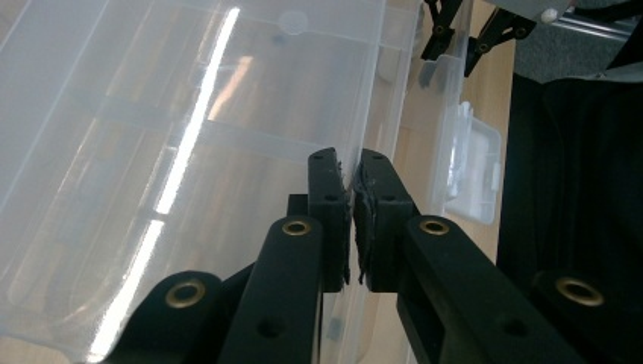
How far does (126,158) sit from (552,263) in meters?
0.329

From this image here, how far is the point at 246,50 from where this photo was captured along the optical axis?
22.1 cm

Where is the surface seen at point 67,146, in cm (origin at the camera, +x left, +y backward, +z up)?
(14.9, -19.2, 2.1)

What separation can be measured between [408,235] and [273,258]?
0.101ft

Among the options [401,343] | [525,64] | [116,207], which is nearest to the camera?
[116,207]

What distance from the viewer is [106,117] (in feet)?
0.655

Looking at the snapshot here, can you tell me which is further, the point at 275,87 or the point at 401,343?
the point at 401,343

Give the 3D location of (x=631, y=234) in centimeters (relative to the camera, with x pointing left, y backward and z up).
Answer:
(-22.2, -23.4, -3.7)

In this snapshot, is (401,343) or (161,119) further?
(401,343)

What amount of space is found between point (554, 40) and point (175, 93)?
1.206 meters

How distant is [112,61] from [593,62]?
4.182 ft

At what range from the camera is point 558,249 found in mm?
271

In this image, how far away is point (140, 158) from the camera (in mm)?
196

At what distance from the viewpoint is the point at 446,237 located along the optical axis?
0.072m

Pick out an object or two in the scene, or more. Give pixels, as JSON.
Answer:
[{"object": "wall", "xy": [349, 188]}]

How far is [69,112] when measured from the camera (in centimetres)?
19.6

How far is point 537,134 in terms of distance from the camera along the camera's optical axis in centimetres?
31.9

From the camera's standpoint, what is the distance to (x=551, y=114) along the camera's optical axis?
327 millimetres
